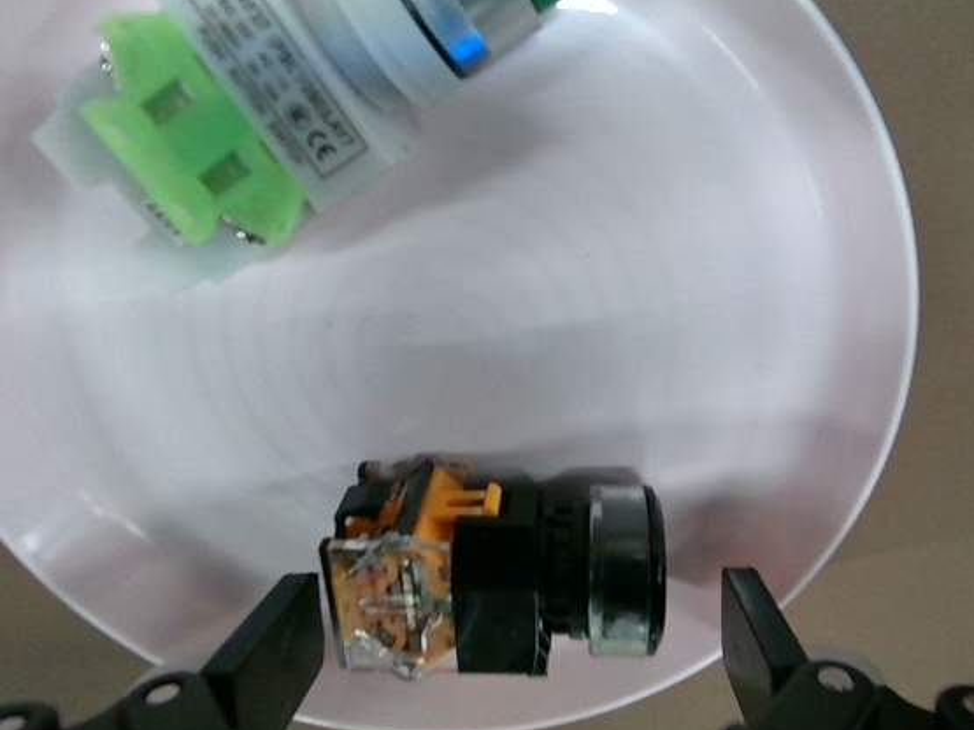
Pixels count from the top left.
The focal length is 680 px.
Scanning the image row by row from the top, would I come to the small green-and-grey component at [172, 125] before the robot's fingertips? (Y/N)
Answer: Y
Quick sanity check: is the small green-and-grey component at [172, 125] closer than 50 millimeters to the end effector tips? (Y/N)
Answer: N
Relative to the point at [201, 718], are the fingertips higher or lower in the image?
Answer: higher
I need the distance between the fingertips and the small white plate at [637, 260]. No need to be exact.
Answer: 83 millimeters
